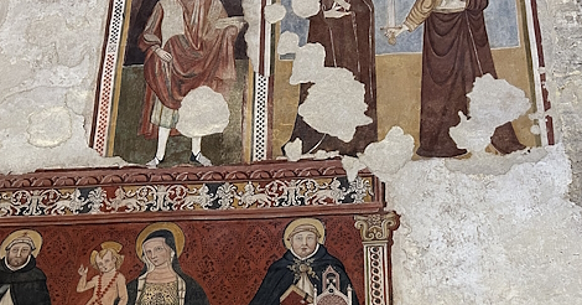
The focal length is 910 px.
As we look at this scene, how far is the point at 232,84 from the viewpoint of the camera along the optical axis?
16.1ft

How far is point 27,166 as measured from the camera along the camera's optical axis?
4717 millimetres

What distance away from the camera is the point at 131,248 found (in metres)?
4.43

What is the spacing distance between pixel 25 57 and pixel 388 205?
2.24 m

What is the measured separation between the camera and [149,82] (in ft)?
16.3

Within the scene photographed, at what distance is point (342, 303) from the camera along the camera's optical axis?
13.6 feet

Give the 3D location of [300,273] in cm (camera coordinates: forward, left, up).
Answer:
(426, -4, -57)

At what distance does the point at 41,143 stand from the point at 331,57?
5.23 feet

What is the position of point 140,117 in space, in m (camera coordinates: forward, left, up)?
(4.83, 0.80, 0.19)

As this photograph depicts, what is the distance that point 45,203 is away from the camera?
4.57 m

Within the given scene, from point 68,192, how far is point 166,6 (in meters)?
1.27

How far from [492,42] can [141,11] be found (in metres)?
1.97

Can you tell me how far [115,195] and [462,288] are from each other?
1.77 metres

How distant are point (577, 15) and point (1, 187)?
124 inches

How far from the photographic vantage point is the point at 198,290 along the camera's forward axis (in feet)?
14.0

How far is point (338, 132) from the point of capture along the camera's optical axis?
4.63 meters

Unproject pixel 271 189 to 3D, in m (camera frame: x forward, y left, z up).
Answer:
(4.48, 0.09, -0.18)

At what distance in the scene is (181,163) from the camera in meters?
4.64
